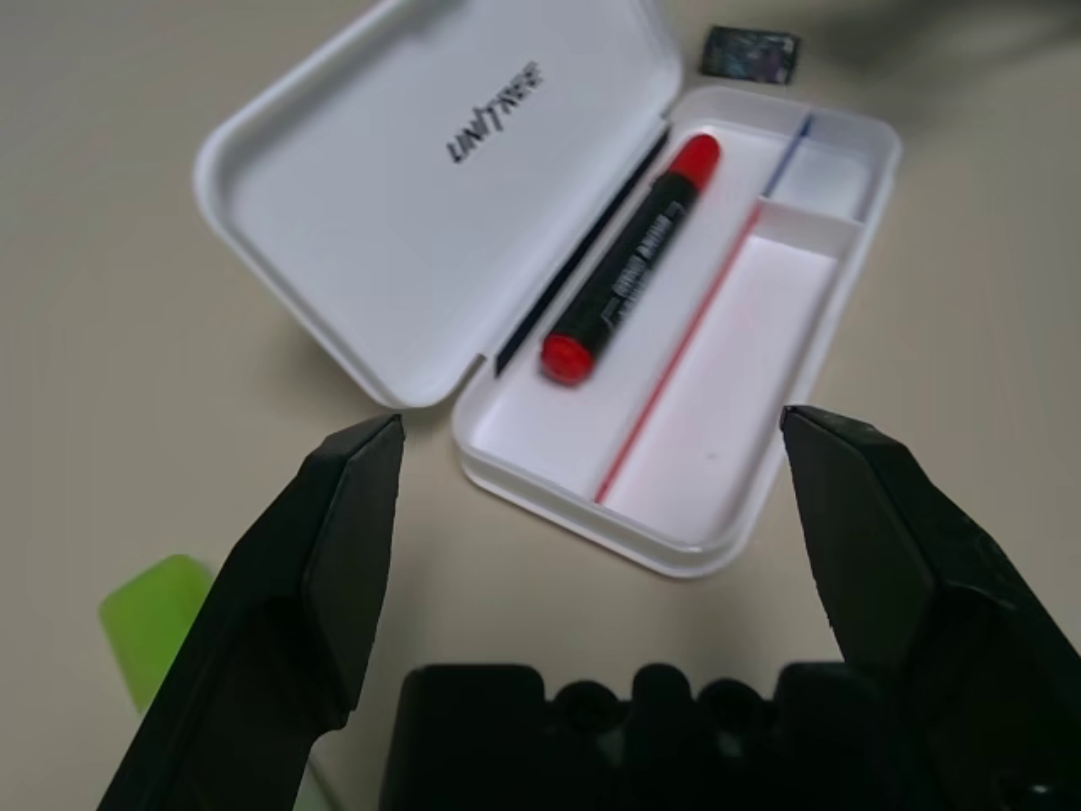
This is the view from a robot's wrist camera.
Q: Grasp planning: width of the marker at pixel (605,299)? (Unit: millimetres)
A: 16 millimetres
